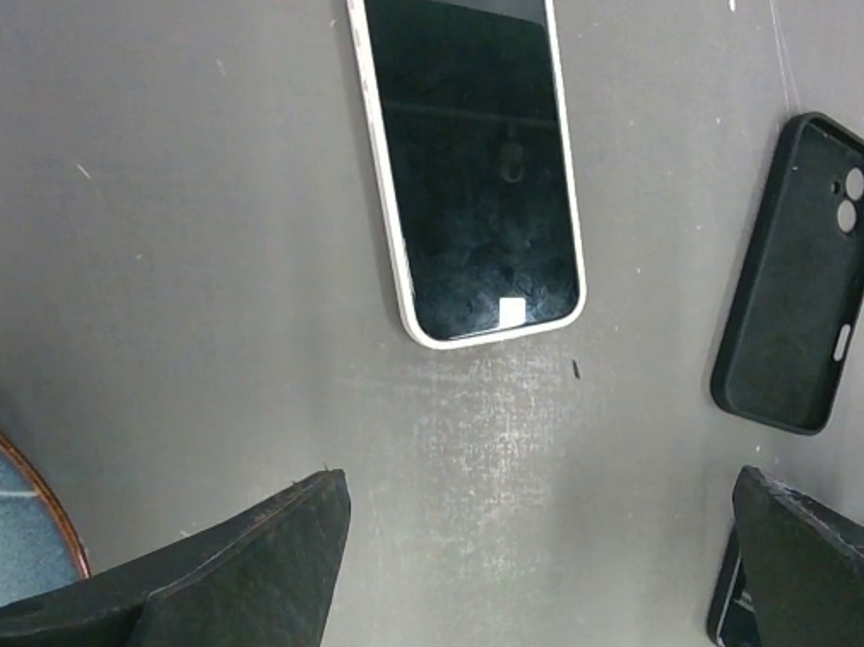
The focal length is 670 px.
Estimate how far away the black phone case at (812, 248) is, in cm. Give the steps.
True size ≈ 15.2 cm
Edge pixels: (763, 423), (846, 129)
Size in the image = sqrt((846 - 763)^2 + (423 - 129)^2) = 305 px
Depth = focal length * true size / size in the image = 670 * 15.2 / 305 = 33.4 cm
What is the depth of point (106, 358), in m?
0.211
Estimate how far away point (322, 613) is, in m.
0.133
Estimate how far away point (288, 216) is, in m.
0.230
